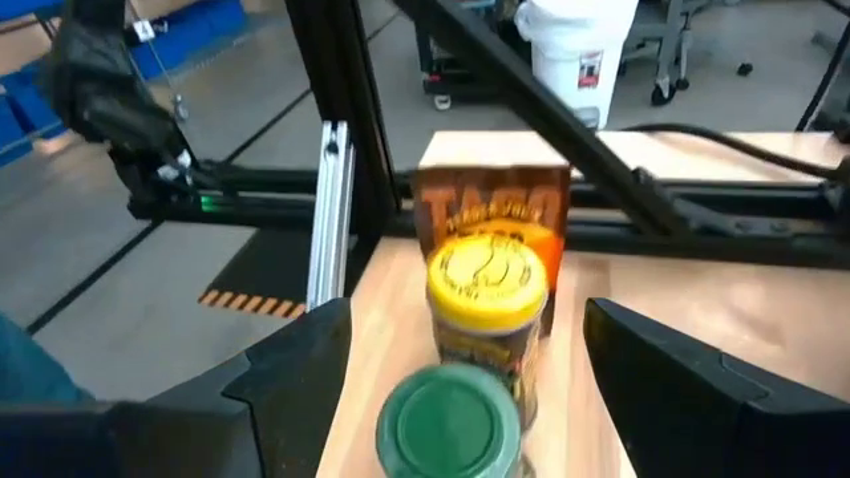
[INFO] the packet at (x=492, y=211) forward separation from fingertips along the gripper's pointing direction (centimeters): 11
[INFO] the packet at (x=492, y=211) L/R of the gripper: right
